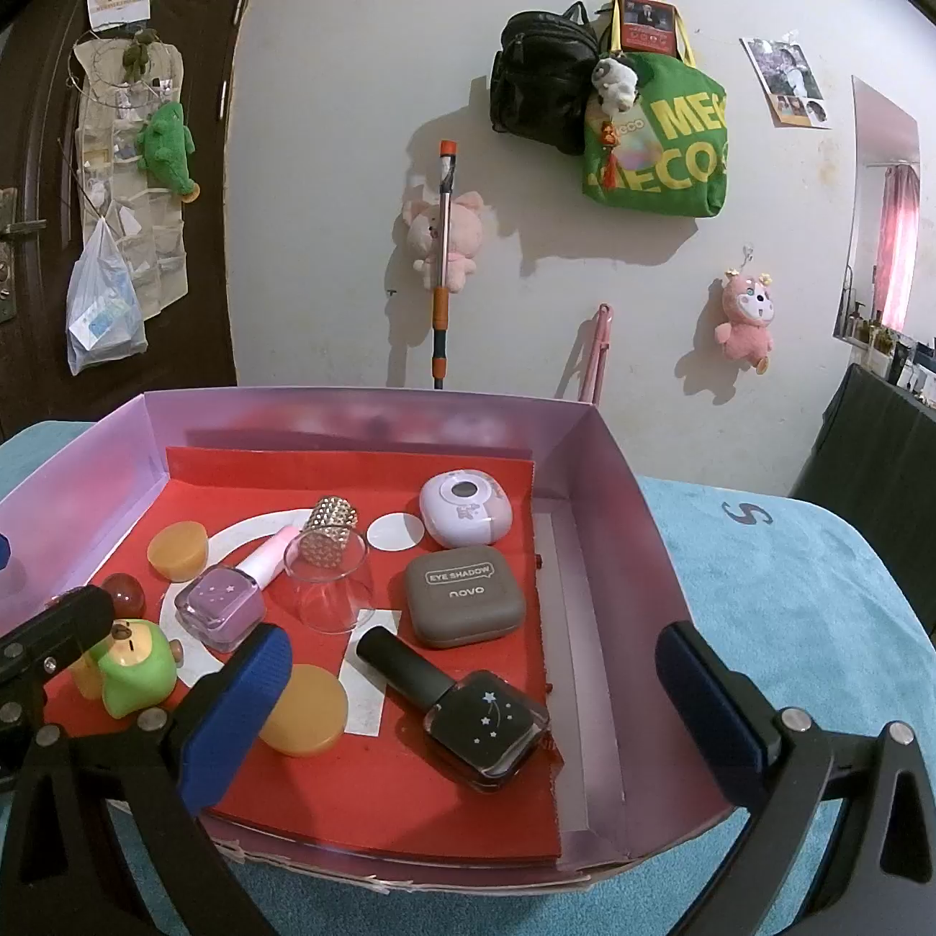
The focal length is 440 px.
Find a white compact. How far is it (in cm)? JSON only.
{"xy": [464, 508], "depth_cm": 22.3}
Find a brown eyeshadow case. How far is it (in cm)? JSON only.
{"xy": [464, 596], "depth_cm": 18.2}
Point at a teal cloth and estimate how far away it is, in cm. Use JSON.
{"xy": [793, 599], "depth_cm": 20.9}
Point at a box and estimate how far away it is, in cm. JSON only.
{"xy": [636, 788], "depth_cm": 12.1}
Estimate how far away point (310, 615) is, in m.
0.186
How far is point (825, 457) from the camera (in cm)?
100.6
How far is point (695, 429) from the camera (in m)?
1.113
